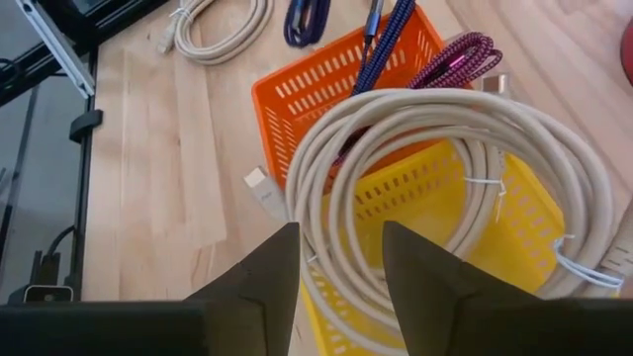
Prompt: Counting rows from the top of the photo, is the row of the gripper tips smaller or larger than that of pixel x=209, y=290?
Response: The row number is smaller for the gripper tips.

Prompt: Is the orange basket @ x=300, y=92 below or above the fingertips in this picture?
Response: The orange basket @ x=300, y=92 appears above the fingertips in the picture.

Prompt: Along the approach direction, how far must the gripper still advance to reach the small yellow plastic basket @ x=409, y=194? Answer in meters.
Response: Looks like 0.123 meters.

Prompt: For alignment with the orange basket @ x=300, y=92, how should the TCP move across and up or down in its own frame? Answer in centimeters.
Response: The in-plane displacement from the gripper axis to the orange basket @ x=300, y=92 amounts to 2.4 centimeters to the left and 2.8 centimeters up.

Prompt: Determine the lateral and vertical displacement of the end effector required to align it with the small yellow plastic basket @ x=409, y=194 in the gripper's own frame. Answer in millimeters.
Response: The in-plane displacement from the gripper axis to the small yellow plastic basket @ x=409, y=194 amounts to 60 millimeters to the right and 37 millimeters down.

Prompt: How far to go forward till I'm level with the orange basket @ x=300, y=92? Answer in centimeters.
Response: 20.8 centimeters ahead.

